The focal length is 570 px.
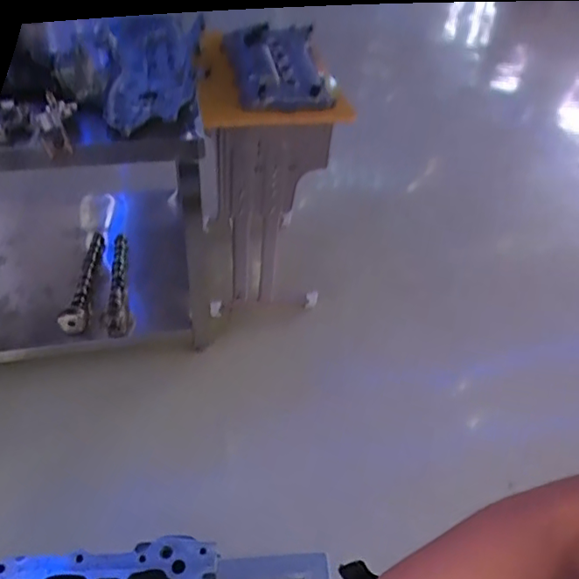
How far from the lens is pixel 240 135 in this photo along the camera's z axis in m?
1.44

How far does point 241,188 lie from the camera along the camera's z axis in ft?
5.09

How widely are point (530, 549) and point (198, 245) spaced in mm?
1380

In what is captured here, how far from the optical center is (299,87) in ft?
4.71

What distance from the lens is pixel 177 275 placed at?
1.79 meters

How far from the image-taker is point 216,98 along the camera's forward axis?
1445 mm

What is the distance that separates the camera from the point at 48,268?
177.6 cm

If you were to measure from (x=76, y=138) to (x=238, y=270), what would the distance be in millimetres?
622

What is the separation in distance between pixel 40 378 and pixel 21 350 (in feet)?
0.45

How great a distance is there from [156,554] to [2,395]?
4.353ft

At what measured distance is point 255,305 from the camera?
181.3cm

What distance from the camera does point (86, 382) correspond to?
5.858 feet

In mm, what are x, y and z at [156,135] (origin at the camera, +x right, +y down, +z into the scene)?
(-304, -355, 1303)

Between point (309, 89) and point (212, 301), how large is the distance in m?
0.71

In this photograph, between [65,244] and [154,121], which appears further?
[65,244]

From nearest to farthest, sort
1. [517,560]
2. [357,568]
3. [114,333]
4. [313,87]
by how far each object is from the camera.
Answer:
[517,560] → [357,568] → [313,87] → [114,333]

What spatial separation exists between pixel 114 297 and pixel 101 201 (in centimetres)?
65.8

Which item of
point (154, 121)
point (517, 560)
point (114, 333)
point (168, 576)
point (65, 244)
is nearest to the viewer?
point (517, 560)

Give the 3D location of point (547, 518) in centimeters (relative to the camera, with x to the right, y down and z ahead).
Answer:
(16.3, 14.4, 35.8)

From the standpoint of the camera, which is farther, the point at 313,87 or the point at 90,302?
the point at 90,302

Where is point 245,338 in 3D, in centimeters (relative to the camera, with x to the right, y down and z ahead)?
(-14.9, 16.7, 191.3)

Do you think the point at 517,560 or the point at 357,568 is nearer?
the point at 517,560

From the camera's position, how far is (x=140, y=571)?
597 mm
